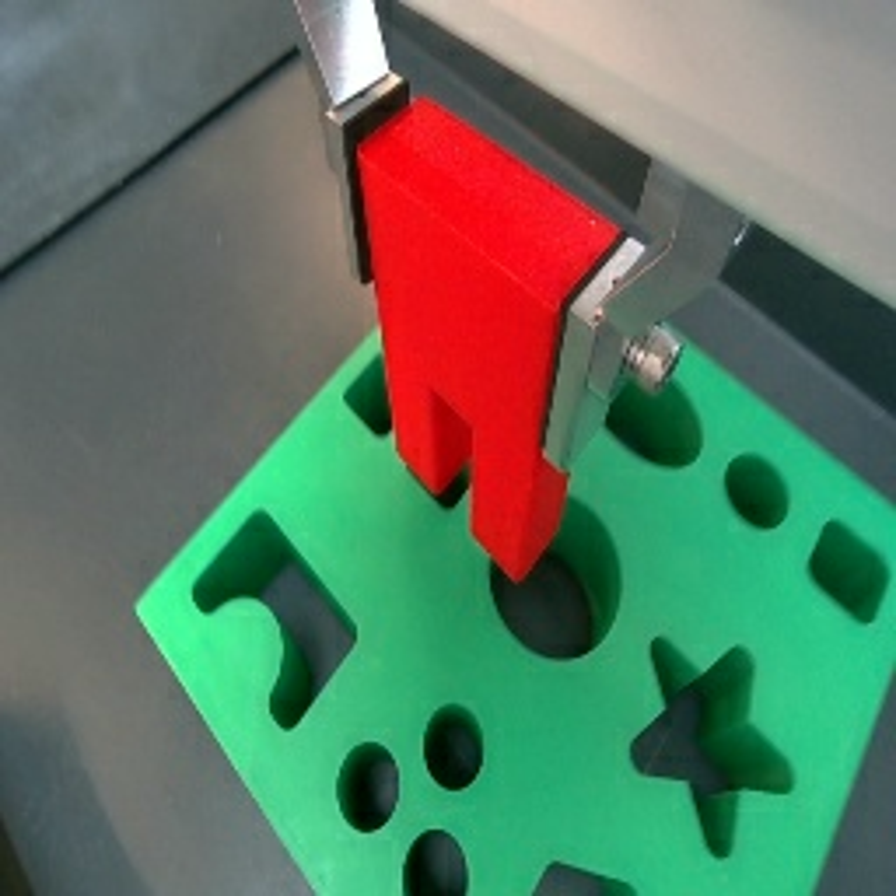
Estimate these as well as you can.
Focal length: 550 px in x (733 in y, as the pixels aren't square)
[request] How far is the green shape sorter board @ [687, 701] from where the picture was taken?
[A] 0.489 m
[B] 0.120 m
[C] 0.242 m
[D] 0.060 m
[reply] C
